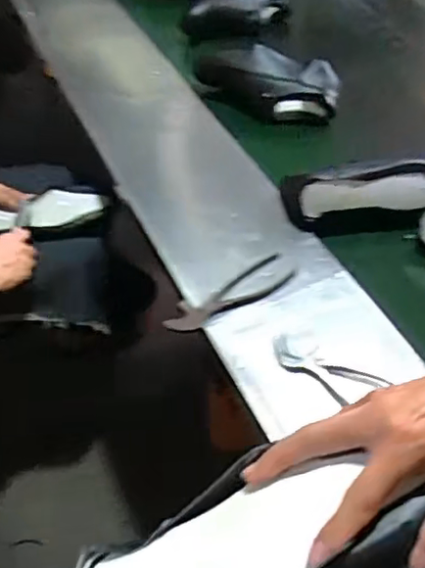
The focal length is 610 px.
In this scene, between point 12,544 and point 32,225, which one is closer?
point 32,225

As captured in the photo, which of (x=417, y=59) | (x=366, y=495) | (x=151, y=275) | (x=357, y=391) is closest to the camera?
(x=366, y=495)

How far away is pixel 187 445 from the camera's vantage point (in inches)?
58.42

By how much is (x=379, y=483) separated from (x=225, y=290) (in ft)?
1.712

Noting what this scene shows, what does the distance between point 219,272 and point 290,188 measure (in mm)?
162

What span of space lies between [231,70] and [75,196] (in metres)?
0.375

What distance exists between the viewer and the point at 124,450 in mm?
1476

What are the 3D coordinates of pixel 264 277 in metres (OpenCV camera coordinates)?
(0.075, -0.009, 0.869)

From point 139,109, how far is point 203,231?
0.506 meters

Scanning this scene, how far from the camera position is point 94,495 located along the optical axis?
136.7 cm

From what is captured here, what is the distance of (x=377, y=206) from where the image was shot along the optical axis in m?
0.946

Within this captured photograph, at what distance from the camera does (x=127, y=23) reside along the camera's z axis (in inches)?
65.42

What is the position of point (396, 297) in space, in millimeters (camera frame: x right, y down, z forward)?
(288, 20, 957)

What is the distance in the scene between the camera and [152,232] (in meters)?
0.960

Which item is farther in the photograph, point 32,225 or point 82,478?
point 82,478

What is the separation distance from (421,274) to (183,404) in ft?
2.366

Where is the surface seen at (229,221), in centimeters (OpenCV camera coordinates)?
(2.7, -9.7, 94.5)

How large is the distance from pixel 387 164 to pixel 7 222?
70.8 centimetres

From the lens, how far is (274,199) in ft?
3.361

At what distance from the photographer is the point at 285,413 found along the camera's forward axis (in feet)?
2.467

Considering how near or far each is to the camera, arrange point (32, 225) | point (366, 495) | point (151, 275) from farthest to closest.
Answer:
point (151, 275) → point (32, 225) → point (366, 495)

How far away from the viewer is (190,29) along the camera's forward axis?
4.293 ft
